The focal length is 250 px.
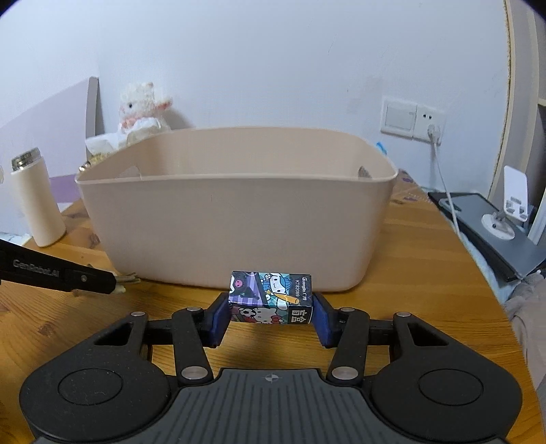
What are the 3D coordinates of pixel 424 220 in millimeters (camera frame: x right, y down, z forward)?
(244, -30, 358)

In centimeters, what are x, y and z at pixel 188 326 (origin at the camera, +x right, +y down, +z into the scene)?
(-3.0, 3.1, 8.3)

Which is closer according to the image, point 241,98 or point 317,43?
point 317,43

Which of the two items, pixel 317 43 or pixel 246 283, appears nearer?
pixel 246 283

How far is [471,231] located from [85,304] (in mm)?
644

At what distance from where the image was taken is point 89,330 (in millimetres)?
182

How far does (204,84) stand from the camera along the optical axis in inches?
20.53

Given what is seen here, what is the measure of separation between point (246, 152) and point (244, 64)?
32.0cm

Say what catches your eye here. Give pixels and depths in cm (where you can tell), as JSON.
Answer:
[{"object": "white phone stand", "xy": [512, 205]}, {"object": "wooden desk", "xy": [427, 273], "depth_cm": 25.3}, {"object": "beige bin", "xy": [235, 219], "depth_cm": 17.4}, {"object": "cartoon-printed box", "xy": [272, 298], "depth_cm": 12.9}, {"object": "wall socket", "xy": [428, 123], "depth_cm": 49.2}]

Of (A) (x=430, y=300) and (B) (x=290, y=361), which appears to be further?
(A) (x=430, y=300)

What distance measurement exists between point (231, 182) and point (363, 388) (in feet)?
0.45

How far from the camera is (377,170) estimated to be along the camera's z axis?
0.23 metres

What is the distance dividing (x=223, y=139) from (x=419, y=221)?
321 mm

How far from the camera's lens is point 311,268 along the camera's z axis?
202mm

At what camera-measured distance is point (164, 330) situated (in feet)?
0.29

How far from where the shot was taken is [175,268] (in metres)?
0.21

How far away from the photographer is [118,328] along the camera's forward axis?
0.07 meters

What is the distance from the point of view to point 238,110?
1.821 feet
